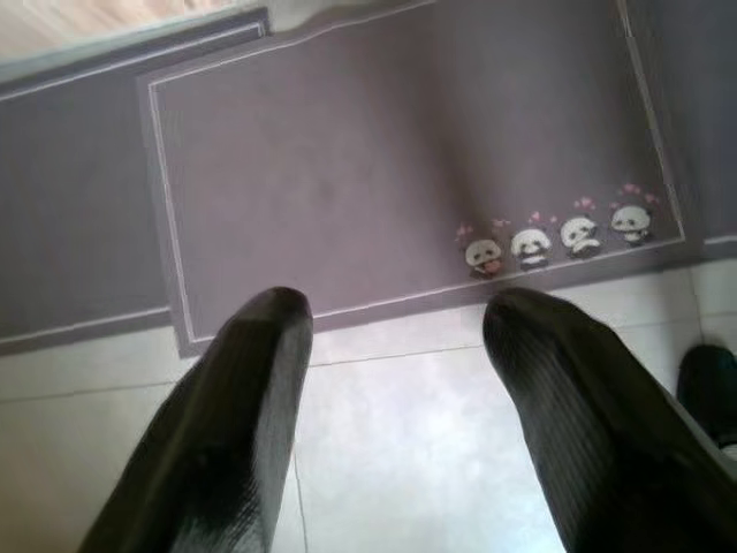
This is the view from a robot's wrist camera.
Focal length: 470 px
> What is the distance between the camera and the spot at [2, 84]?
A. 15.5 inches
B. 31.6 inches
B
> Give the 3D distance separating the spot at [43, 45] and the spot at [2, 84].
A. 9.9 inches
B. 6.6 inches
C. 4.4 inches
C
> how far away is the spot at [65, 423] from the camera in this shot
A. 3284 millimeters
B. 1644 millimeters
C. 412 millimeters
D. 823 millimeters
D
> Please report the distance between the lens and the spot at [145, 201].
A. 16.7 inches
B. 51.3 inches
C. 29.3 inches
C
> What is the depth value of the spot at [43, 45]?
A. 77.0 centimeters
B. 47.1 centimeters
A
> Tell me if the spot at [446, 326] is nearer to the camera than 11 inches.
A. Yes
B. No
B
